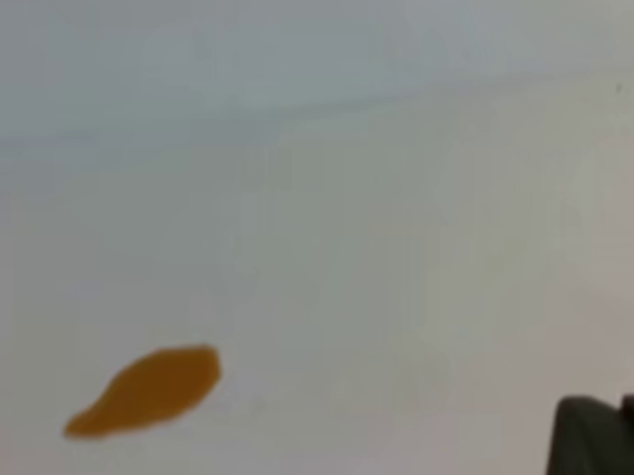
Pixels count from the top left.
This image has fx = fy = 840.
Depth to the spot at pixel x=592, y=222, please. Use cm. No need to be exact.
The depth is 55 centimeters.
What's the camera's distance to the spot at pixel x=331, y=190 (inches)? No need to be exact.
Around 23 inches.
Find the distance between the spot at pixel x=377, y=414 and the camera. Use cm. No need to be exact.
Around 45 centimeters.
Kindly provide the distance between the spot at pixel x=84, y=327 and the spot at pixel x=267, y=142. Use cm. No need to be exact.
That's roughly 21 centimeters.
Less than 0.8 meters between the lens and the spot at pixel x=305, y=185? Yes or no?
Yes.
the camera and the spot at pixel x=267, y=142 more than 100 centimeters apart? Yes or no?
No.
